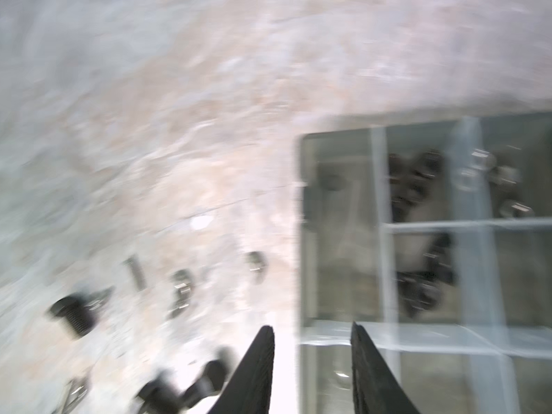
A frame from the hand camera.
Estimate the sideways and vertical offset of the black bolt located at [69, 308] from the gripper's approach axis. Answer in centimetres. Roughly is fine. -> left by 24 / down by 11
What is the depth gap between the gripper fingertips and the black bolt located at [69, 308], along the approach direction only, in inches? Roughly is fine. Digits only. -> 4
